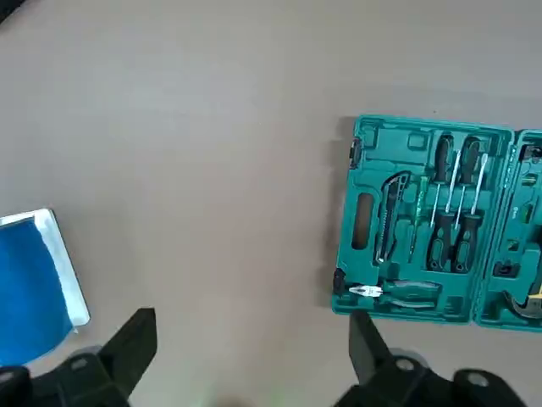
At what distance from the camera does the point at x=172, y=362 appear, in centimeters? Approximately 67.3 centimeters
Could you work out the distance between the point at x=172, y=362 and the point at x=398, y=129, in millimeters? Approximately 626 millimeters
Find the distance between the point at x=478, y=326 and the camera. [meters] Approximately 0.630 meters
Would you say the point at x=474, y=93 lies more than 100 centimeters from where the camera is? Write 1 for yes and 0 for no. 0
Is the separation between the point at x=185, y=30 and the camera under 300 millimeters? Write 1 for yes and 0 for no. 0
